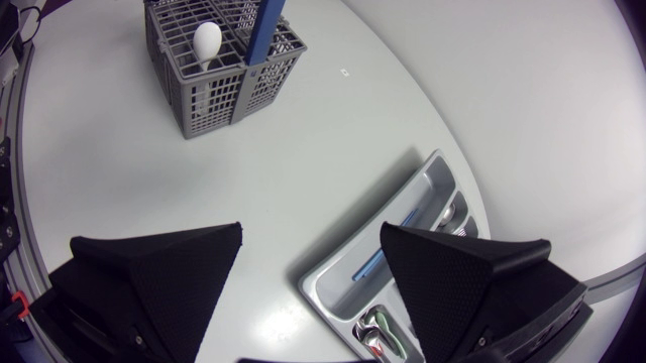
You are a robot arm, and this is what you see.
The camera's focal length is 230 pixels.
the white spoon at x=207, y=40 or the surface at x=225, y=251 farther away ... the white spoon at x=207, y=40
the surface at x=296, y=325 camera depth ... 9.4 in
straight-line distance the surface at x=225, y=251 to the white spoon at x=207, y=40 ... 6.7 in
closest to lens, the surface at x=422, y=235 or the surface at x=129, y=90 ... the surface at x=422, y=235
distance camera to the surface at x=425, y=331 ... 2.4 in
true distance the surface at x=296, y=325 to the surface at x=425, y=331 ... 9.1 in
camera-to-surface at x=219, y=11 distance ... 7.8 in
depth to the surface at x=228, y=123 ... 11.1 in
